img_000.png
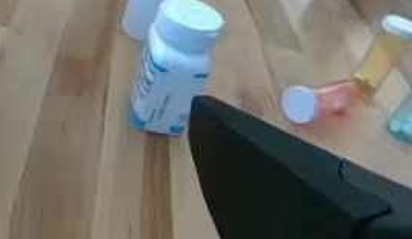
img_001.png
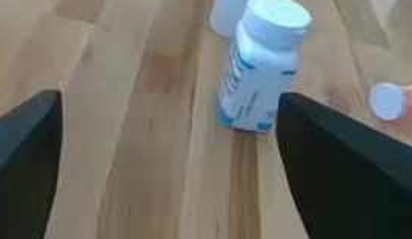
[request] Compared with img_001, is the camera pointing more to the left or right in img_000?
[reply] Right.
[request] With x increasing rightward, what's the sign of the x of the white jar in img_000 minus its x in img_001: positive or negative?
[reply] Negative.
